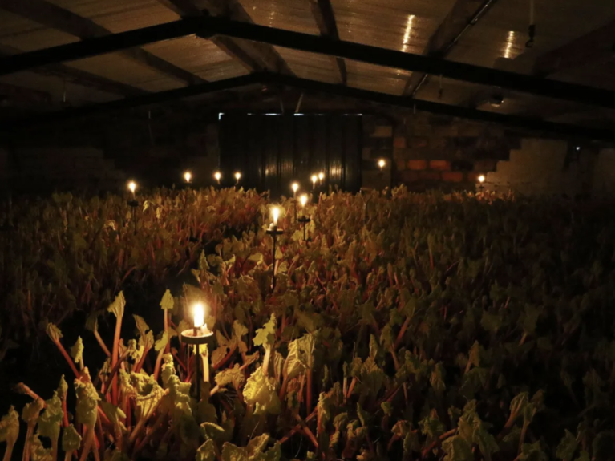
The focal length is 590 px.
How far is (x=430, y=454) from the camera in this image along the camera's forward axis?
188 cm

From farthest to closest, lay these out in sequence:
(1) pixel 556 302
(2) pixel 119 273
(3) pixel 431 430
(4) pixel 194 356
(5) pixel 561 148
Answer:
1. (5) pixel 561 148
2. (2) pixel 119 273
3. (1) pixel 556 302
4. (4) pixel 194 356
5. (3) pixel 431 430

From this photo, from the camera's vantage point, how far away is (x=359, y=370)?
6.90ft

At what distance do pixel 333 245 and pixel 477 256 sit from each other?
1.07m

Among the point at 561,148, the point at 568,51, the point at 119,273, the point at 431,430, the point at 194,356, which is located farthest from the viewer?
the point at 561,148

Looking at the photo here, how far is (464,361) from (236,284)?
1552mm

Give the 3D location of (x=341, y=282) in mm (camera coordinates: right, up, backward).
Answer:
(200, -304, -3480)

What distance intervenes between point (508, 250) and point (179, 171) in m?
8.86

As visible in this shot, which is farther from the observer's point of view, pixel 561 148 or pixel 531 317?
pixel 561 148

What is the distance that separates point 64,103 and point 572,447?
32.8ft

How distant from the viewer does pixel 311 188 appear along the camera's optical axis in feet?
40.5

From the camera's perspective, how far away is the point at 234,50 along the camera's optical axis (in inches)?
303

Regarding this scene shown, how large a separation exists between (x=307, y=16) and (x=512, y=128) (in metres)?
7.27

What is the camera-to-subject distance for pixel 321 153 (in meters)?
12.3

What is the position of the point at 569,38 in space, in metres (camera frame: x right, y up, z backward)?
(2.05, 1.51, -4.78)

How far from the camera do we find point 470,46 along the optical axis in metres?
5.39

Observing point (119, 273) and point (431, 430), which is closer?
point (431, 430)

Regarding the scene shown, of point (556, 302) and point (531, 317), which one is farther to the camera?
point (556, 302)

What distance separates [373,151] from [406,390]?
412 inches

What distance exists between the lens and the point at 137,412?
193 cm

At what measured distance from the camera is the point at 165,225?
5.48 meters

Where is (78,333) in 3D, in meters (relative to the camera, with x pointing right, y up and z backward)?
(-1.26, -0.57, -3.22)

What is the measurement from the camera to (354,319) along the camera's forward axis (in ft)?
9.65
